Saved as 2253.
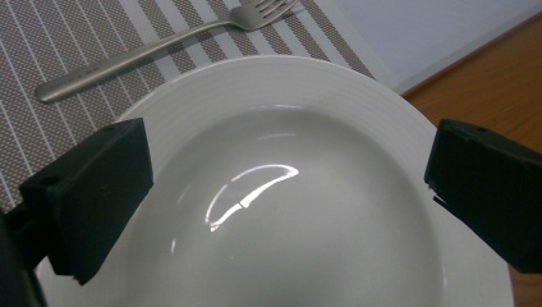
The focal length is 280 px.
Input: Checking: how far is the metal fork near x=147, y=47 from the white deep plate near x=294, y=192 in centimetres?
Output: From the metal fork near x=147, y=47 to the white deep plate near x=294, y=192 it is 13.4 cm.
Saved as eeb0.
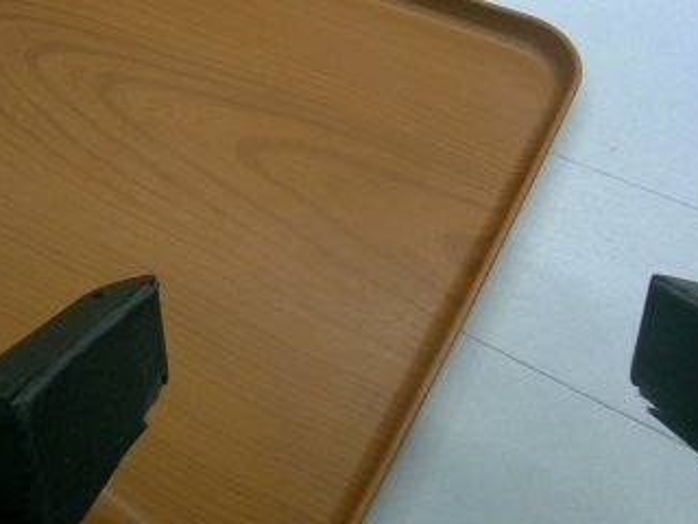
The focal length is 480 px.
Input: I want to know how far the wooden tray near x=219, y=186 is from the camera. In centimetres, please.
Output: Looking through the camera, the wooden tray near x=219, y=186 is about 20.6 cm away.
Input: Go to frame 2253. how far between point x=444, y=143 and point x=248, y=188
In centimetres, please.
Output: Measured in 3D, the distance from point x=444, y=143 to point x=248, y=188 is 10.4 cm.
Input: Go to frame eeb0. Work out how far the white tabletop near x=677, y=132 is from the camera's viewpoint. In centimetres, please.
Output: The depth at the white tabletop near x=677, y=132 is 21.1 cm.
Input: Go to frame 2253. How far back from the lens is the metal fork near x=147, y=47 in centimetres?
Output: From the look of it, the metal fork near x=147, y=47 is 18.1 cm from the camera.
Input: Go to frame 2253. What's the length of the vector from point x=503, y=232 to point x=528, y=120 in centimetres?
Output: The distance separating point x=503, y=232 and point x=528, y=120 is roughly 20.9 cm.
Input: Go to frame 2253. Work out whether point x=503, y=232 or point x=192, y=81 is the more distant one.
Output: As for point x=503, y=232 and point x=192, y=81, the farther away is point x=192, y=81.
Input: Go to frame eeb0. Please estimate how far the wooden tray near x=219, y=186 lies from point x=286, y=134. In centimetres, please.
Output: The wooden tray near x=219, y=186 and point x=286, y=134 are 3.9 cm apart.
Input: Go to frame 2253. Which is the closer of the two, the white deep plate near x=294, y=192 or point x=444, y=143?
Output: Comparing the white deep plate near x=294, y=192 and point x=444, y=143, the smaller distance from the camera belongs to point x=444, y=143.
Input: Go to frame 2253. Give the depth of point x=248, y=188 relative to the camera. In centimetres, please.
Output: Point x=248, y=188 is at a depth of 16.0 cm.
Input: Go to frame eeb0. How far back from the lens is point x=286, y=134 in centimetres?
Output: From the look of it, point x=286, y=134 is 21.6 cm from the camera.
